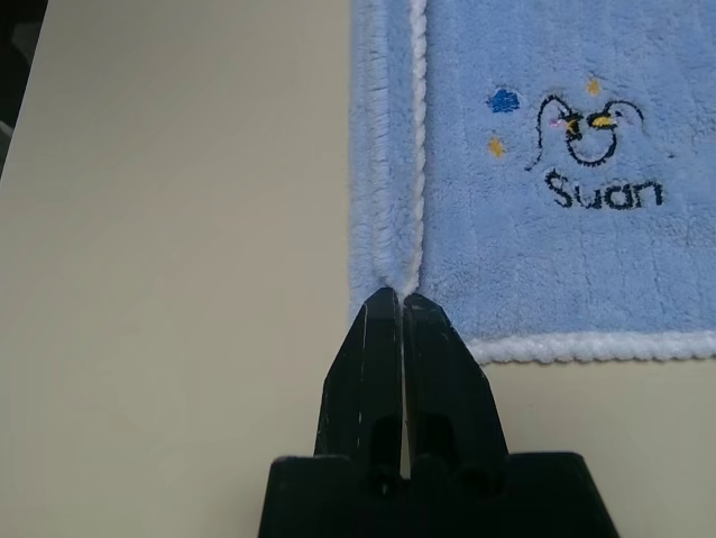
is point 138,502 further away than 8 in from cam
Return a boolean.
false

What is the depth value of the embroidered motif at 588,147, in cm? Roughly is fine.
roughly 15 cm

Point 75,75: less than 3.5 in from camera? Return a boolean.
false

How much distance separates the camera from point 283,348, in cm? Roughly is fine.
roughly 14 cm

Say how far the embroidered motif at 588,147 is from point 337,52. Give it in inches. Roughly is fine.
roughly 4 in

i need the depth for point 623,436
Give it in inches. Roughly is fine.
roughly 5 in

